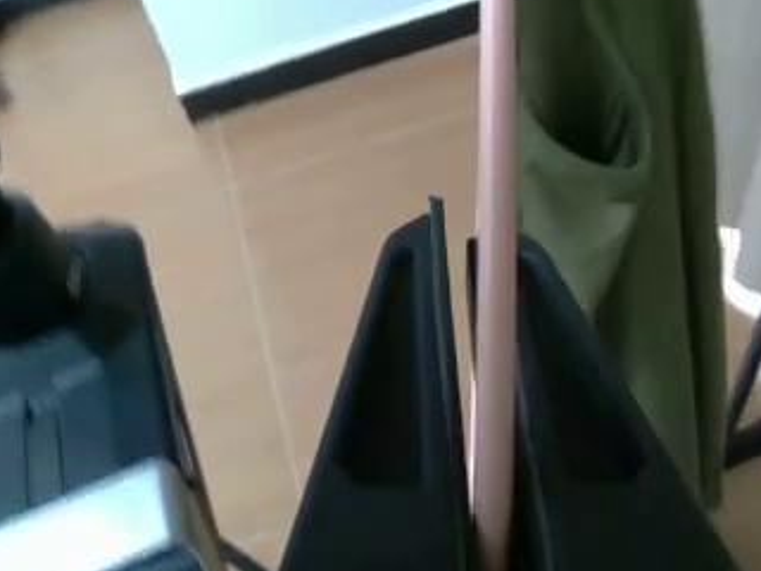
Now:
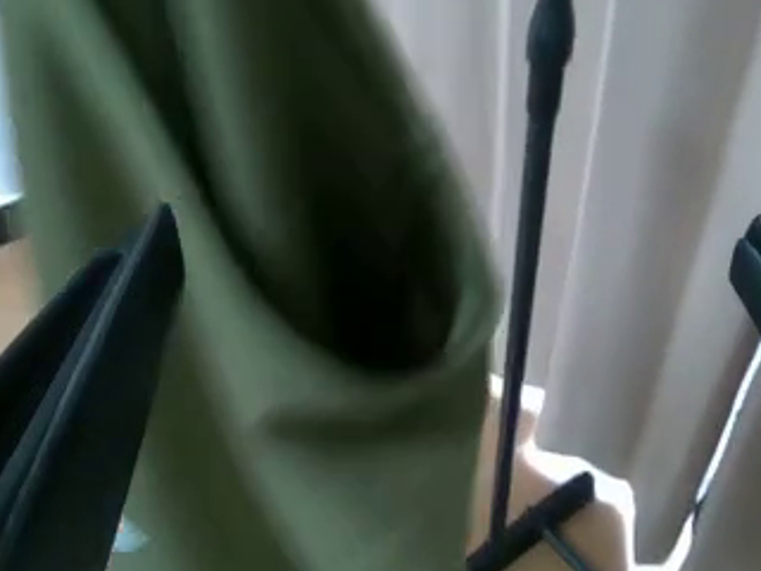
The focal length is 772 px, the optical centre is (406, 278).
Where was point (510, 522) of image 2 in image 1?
[740, 428]
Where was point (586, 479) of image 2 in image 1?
out of view
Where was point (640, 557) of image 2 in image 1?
out of view
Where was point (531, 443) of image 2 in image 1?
out of view
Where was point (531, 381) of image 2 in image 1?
out of view
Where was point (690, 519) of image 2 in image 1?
out of view
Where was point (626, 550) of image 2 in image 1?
out of view
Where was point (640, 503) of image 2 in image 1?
out of view
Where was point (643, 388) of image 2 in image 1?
out of view
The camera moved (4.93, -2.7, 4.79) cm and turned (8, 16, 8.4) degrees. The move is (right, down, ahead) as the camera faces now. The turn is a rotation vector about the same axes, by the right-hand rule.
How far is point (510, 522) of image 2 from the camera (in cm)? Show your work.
Same point in image 1: (740, 428)
Lens distortion: small
With the camera's turn undone = (740, 428) rotated by (-8, -16, -8.4) degrees = (538, 494)
Disparity in x = 538 - 510 = 28 px
Pixels from centre = 538 - 406 = 132 px
Depth = (focal length * move right - pixels from centre * move ahead) / disparity = (772 * 4.93 - 132 * 4.79) / 28 = (3805.96 - 632.28) / 28 = 3173.68 / 28 = 113.3 cm
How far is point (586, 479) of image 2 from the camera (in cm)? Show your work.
Same point in image 1: out of view, so can't triangulate
Depth: about 117.5 cm
